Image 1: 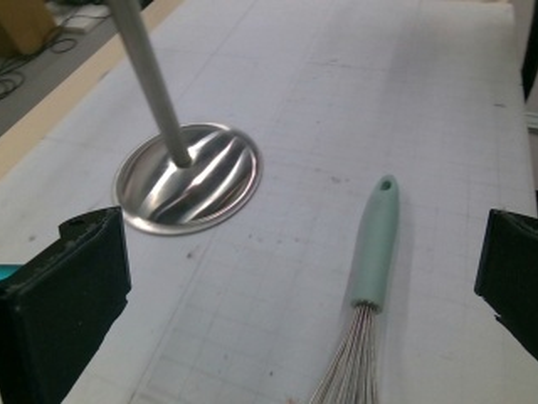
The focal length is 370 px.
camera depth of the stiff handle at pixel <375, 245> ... 0.27m.
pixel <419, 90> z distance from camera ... 0.41m.
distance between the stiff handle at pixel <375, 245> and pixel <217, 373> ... 0.14m.
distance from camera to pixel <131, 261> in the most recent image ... 0.30m.
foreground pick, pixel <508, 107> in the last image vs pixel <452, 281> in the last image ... Pixel <452, 281> in the last image.
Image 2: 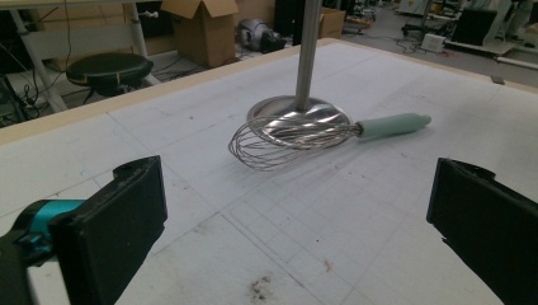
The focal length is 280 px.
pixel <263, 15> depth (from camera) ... 2.99m.
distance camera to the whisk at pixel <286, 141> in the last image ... 0.34m.
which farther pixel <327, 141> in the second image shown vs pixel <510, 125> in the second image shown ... Pixel <510, 125> in the second image shown.
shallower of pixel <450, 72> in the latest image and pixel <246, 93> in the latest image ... Pixel <246, 93> in the latest image.
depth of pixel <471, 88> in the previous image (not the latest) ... 0.40m.
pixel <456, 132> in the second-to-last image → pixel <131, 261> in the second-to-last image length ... 0.33m.
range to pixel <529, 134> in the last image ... 0.39m.
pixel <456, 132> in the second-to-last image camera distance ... 0.36m.
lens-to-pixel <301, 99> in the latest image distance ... 0.37m.
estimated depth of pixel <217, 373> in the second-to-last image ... 0.24m.
